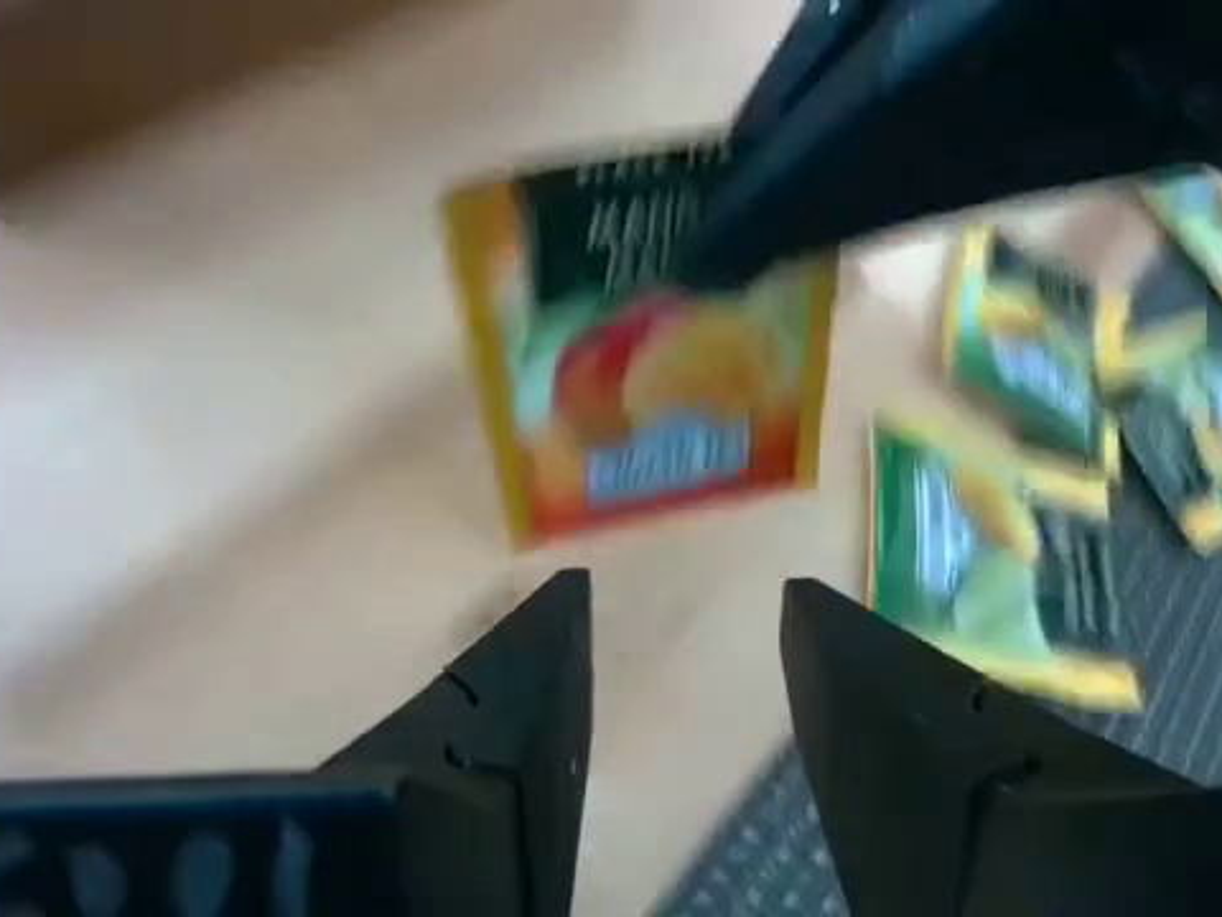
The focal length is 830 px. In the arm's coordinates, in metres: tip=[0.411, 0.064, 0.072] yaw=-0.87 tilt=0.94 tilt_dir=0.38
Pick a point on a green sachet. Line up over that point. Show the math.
Green sachet: pixel (1207, 444)
Going straight down, the gripper lands at: (553, 712)
Error right in the picture ≈ 0.206 m
Error up in the picture ≈ 0.097 m
Picture right, in the arm's axes = (cos(yaw), sin(yaw)) = (cos(-0.87), sin(-0.87)) = (0.645, -0.764)
Picture up, in the arm's axes = (-sin(yaw), cos(yaw)) = (0.764, 0.645)
Move = error right × picture right + error up × picture up = 0.206 × (0.645, -0.764) + 0.097 × (0.764, 0.645) = (0.207, -0.095) m
Target = tip + move = (0.411, 0.064) + (0.207, -0.095) = (0.618, -0.031) m
Length of the move = √(0.207² + (-0.095)²) = 0.228 m
Lined up before moving (within 0.02 m)? 0.228 ≥ 0.02, so no
